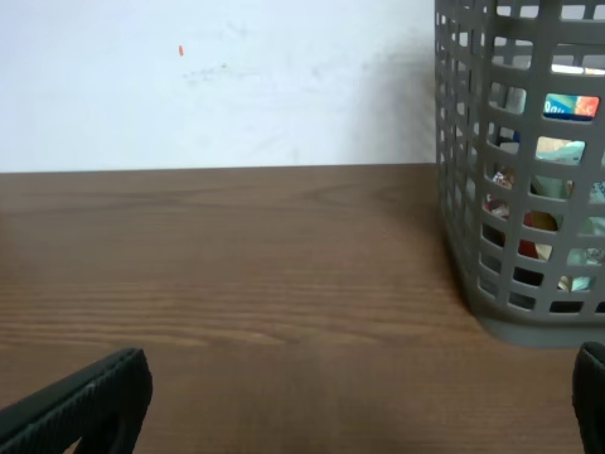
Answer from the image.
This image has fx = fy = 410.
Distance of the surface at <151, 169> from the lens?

Roughly 649 millimeters

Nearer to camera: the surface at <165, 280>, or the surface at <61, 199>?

The surface at <165, 280>

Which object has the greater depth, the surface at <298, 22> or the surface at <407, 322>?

The surface at <298, 22>

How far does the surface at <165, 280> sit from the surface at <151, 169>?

Roughly 296 millimeters

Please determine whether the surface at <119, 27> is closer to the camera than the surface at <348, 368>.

No

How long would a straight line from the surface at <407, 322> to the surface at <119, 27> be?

Roughly 519 millimeters

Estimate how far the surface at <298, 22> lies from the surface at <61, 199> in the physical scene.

Roughly 395 millimeters

